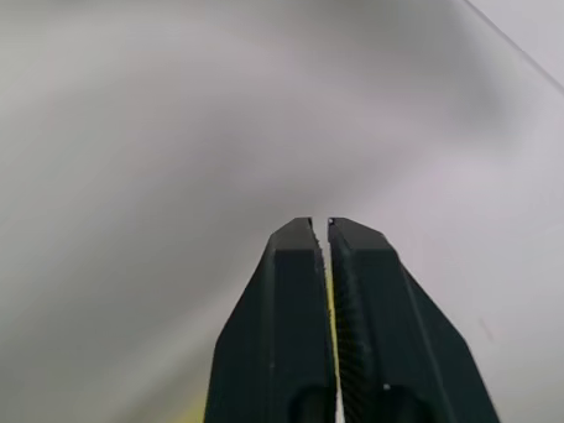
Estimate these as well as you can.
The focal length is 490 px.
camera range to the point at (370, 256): 3 in.
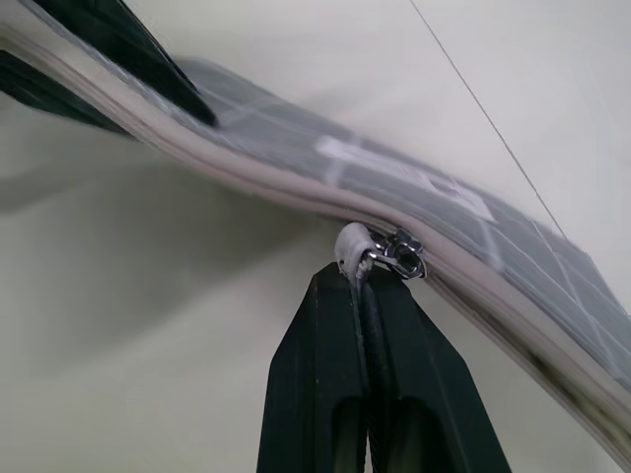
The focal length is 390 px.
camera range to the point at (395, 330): 3 in.
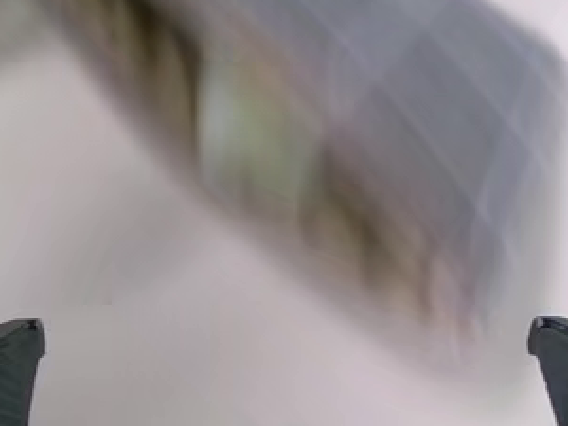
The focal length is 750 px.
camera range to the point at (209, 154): 8 in.
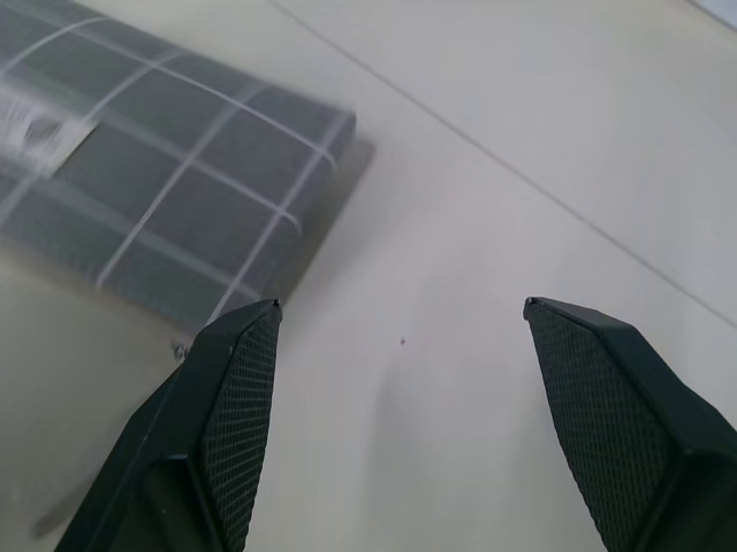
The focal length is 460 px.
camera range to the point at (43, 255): 6 in.
